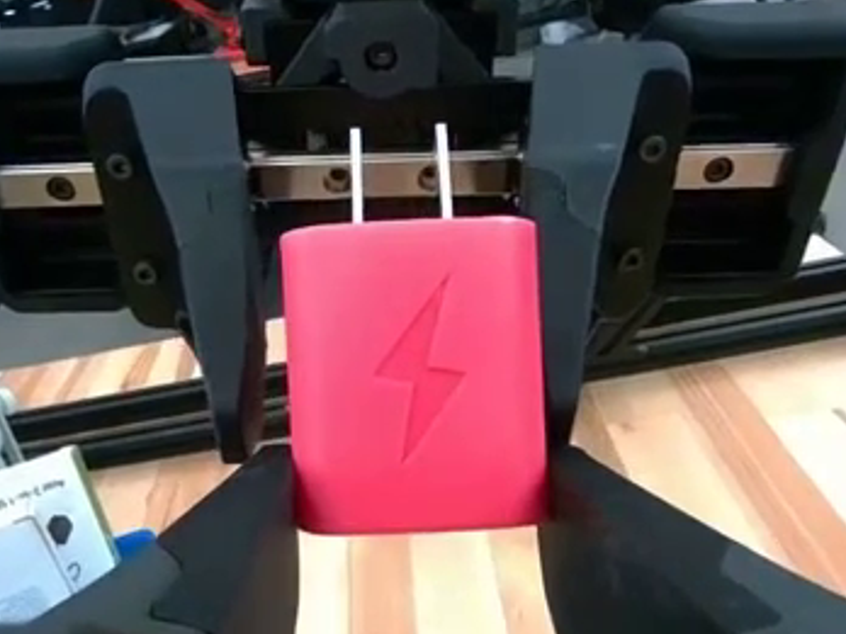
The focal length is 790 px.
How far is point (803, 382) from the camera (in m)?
0.501
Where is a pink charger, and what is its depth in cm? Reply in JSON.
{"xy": [412, 290], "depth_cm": 9.8}
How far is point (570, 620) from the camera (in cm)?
9.1
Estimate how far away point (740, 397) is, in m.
0.502
